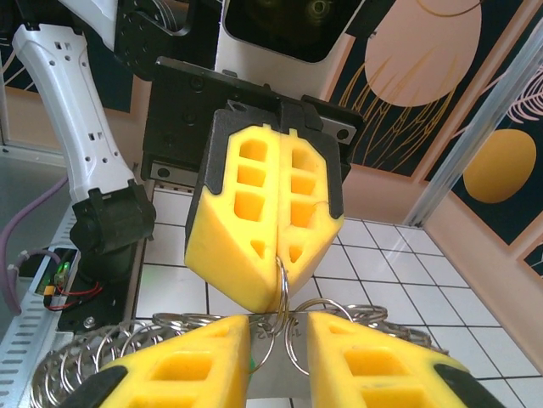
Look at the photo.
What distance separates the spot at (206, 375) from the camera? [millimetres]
Around 72 millimetres

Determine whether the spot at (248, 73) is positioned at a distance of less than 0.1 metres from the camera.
No

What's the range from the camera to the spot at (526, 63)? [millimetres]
Around 723 millimetres

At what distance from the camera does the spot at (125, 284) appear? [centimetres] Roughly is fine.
Around 47 centimetres

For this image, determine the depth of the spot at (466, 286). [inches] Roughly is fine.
Around 30 inches

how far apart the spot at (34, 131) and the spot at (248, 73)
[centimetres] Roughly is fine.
Around 67 centimetres

